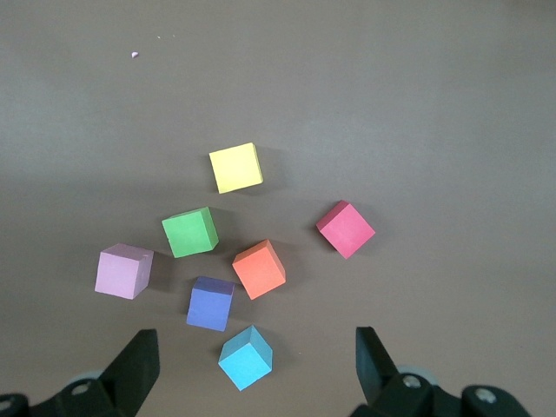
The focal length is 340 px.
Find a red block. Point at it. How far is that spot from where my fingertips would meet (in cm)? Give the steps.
Where the fingertips would meet: at (258, 332), depth ≈ 16.4 cm
Red block: at (259, 269), depth ≈ 49.7 cm
Forward = object depth - fingertip depth = 49.7 - 16.4 = 33.3 cm
Right of the fingertips ≈ -2.0 cm
Down from the fingertips ≈ 2.9 cm
Straight-line distance = √(forward² + right² + down²) = √(33.3² + (-2.0)² + 2.9²) = 33.5 cm
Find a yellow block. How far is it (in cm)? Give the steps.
Location: (236, 168)
Edge pixels: (214, 173), (258, 162)
Size in pixels = √((258 - 214)² + (173 - 162)²) = 45 px
Physical size ≈ 6.5 cm
Depth = focal length · physical size / size in pixels = 340 · 6.5 / 45 = 49.1 cm
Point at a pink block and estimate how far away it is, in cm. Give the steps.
Location: (124, 264)
Edge pixels: (98, 266), (149, 275)
Size in pixels = √((149 - 98)² + (275 - 266)²) = 52 px
Physical size ≈ 7.6 cm
Depth = focal length · physical size / size in pixels = 340 · 7.6 / 52 = 49.7 cm
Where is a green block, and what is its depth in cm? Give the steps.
Location: (189, 230)
Edge pixels: (185, 213), (196, 253)
Size in pixels = √((196 - 185)² + (253 - 213)²) = 41 px
Physical size ≈ 6.1 cm
Depth = focal length · physical size / size in pixels = 340 · 6.1 / 41 = 50.6 cm
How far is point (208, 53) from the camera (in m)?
0.517
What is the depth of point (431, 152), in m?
0.533
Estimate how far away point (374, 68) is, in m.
0.518
